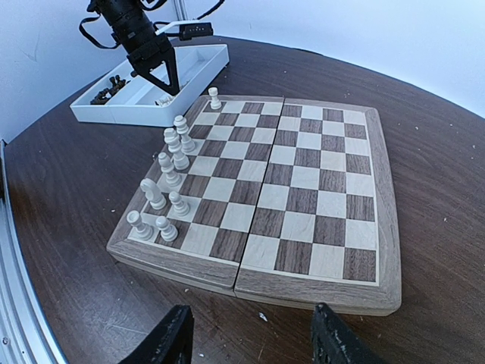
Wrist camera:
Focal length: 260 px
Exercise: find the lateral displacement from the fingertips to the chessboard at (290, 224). 1.5 inches right
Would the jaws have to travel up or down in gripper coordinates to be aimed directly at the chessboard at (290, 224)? down
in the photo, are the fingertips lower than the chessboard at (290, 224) yes
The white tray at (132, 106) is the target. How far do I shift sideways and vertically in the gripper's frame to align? 7.6 inches left; 1.7 inches up
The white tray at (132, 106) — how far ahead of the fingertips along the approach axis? 13.5 inches
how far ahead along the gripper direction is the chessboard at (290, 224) 5.4 inches
